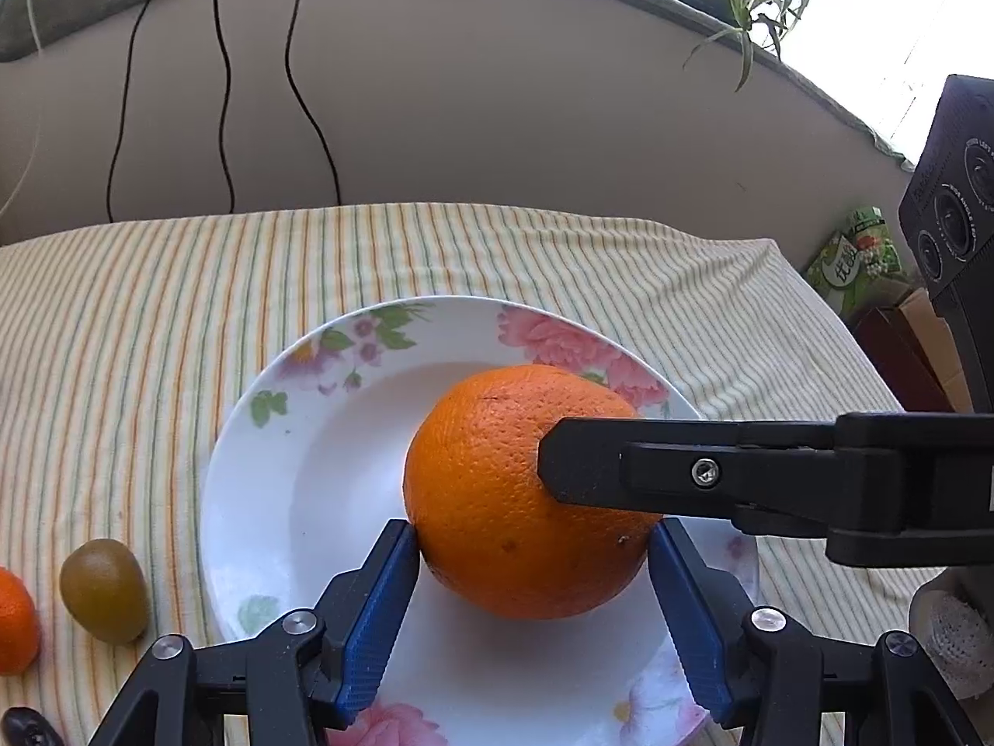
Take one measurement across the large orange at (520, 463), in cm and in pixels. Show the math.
True span ≈ 6.4 cm
Opposite edges: (500, 368), (554, 617)
Apparent span = √((554 − 500)² + (617 − 368)²) = 255 px
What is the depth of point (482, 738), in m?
0.10
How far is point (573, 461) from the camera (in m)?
0.10
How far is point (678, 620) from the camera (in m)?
0.09
